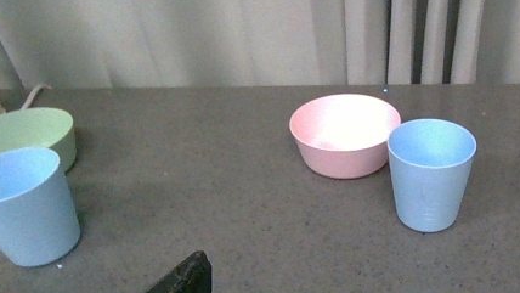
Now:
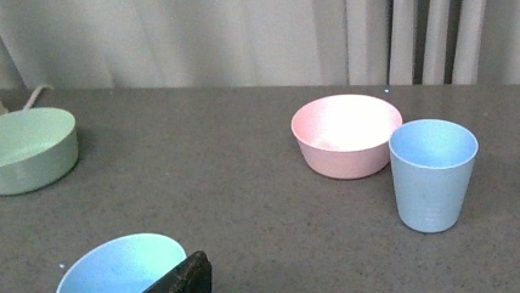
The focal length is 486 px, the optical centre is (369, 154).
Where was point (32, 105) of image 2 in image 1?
[29, 104]
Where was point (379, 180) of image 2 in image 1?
[378, 180]
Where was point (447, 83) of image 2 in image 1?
[446, 82]
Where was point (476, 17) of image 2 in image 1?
[475, 16]
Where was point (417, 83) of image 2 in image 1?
[415, 82]
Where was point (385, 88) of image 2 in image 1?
[384, 87]
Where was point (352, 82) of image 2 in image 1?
[351, 81]
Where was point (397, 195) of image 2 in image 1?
[396, 194]
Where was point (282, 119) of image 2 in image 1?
[280, 119]
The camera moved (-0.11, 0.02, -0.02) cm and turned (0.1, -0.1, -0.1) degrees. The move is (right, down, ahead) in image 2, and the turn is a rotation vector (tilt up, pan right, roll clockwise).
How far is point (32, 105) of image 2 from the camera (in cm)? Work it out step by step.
In image 1: (29, 104)
Lens distortion: small
With the camera's turn undone = (29, 104) rotated by (-0.1, 0.1, 0.1) degrees = (30, 104)
Parallax in x = 30 - 32 = -2 px, too small to triangulate
Depth by eye ≈ 68.1 cm
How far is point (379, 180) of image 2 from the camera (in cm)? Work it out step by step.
In image 1: (378, 180)
Lens distortion: small
With the camera's turn undone = (378, 180) rotated by (-0.1, 0.1, 0.1) degrees = (379, 181)
Parallax in y = 181 - 180 = 1 px, too small to triangulate
Depth by eye ≈ 51.1 cm
